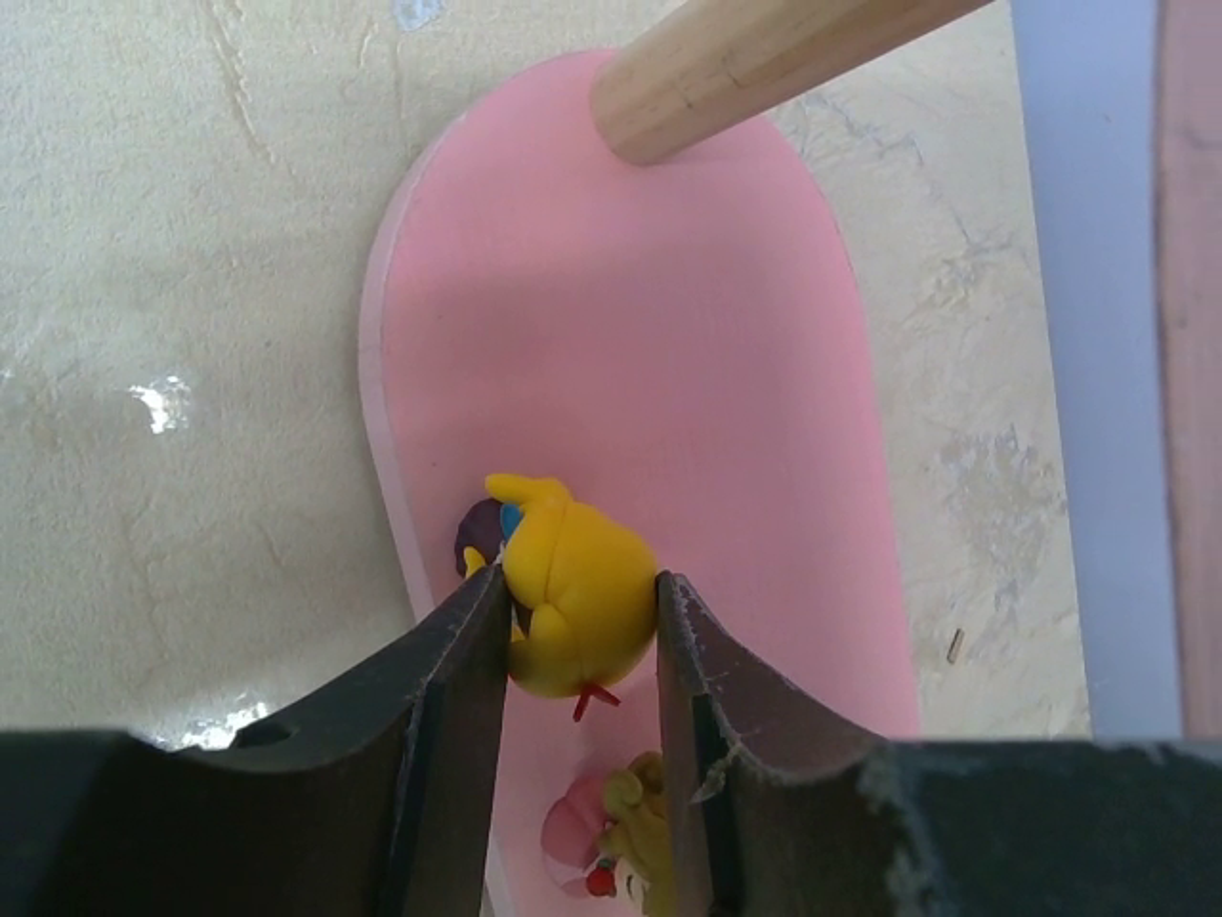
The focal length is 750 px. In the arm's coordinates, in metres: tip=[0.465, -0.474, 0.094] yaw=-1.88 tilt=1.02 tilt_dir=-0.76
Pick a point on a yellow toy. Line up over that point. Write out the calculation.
Yellow toy: pixel (575, 608)
Going straight down, the gripper lands at: (582, 587)
Error right in the picture ~ -0.008 m
Error up in the picture ~ -0.002 m
Picture right, in the arm's axes = (cos(yaw), sin(yaw)) = (cos(-1.88), sin(-1.88)) = (-0.304, -0.953)
Picture up, in the arm's axes = (-sin(yaw), cos(yaw)) = (0.953, -0.304)
Move = error right * picture right + error up * picture up = -0.008 * (-0.304, -0.953) + (-0.002) * (0.953, -0.304) = (0.001, 0.008) m
Target = tip + move = (0.465, -0.474) + (0.001, 0.008) = (0.466, -0.466) m
Distance to move = sqrt(0.001**2 + 0.008**2) = 0.008 m
Lined up to begin with (within 0.02 m)? 0.008 < 0.02, so yes
